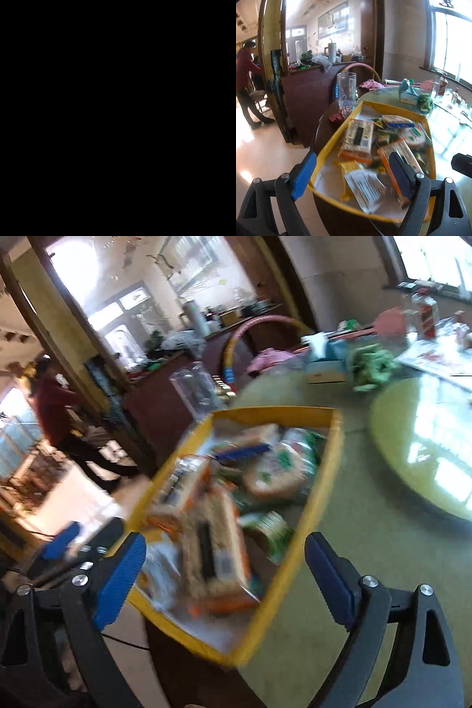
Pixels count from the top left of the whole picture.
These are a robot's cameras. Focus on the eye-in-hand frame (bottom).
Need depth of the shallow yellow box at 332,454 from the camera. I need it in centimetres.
22.3
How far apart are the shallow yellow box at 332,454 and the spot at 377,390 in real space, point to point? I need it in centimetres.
23.2
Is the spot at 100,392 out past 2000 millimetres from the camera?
nope
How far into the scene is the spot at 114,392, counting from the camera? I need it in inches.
42.8
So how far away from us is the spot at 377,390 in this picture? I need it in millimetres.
330
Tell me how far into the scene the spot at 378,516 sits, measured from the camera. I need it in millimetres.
221
